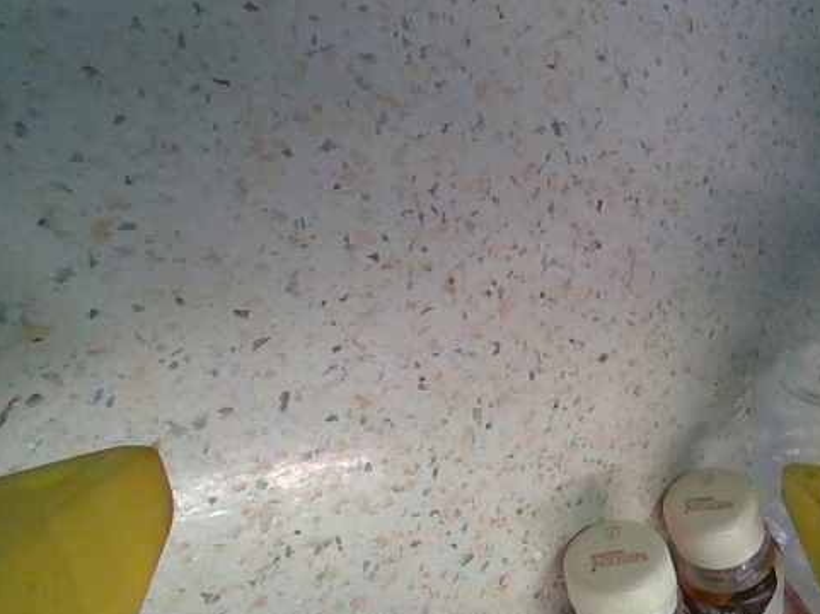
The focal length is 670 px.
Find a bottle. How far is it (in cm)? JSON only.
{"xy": [619, 575], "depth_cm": 18.8}
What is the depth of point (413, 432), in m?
0.161
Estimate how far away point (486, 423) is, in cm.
17.7
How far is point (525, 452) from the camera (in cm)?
18.9
